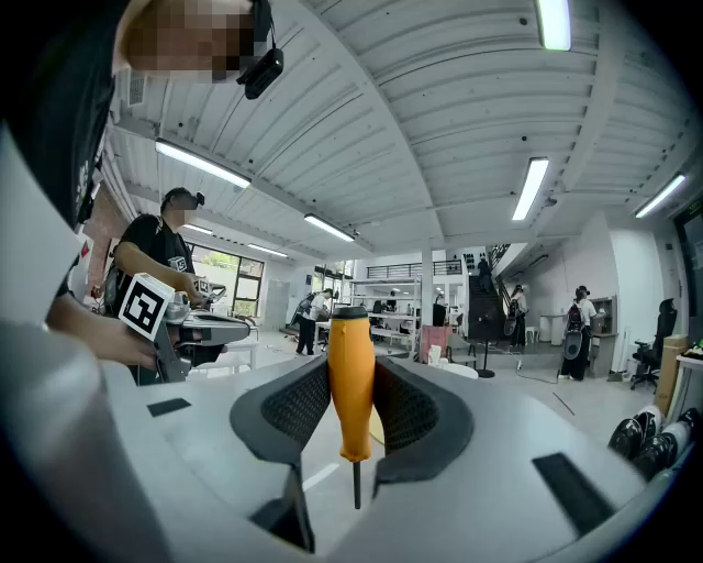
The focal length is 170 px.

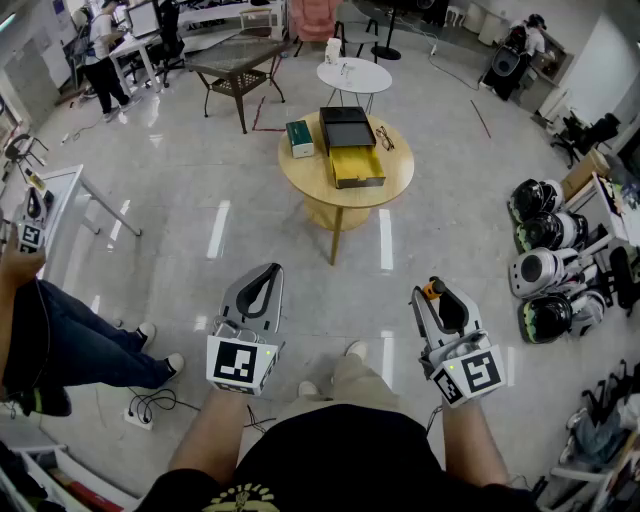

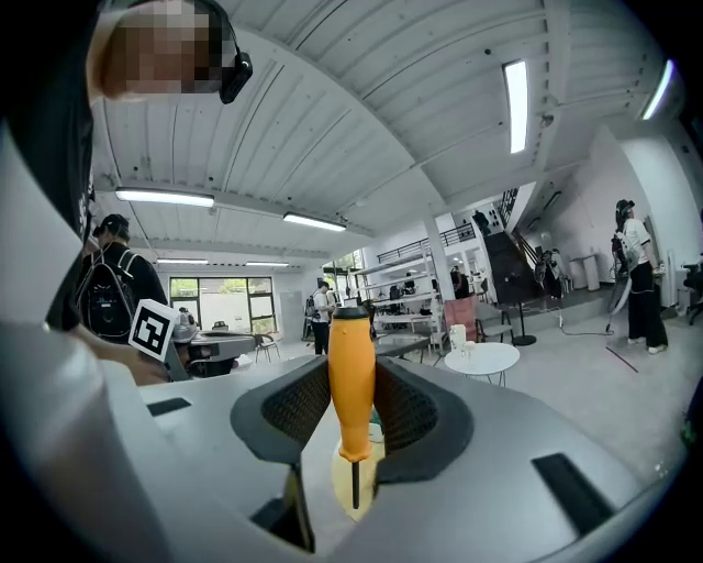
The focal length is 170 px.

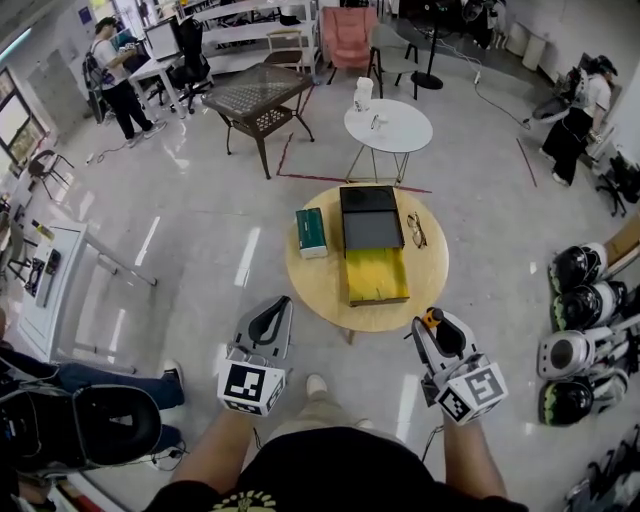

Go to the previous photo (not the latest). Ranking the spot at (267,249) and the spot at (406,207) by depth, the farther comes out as the spot at (267,249).
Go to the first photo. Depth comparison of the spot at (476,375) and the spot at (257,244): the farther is the spot at (257,244).
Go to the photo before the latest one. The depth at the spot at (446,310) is 10 feet.
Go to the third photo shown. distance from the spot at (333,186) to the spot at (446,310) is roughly 10 feet
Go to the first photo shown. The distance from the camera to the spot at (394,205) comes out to 9 feet.
